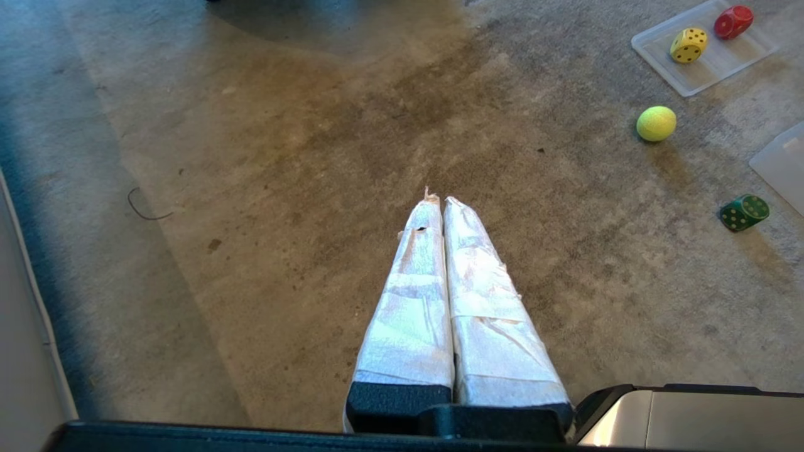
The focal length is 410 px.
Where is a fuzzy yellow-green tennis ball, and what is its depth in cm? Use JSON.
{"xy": [657, 118], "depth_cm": 75.6}
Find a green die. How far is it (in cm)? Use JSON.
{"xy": [746, 211], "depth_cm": 69.3}
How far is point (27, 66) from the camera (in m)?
0.872
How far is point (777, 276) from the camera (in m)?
0.702
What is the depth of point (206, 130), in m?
0.812
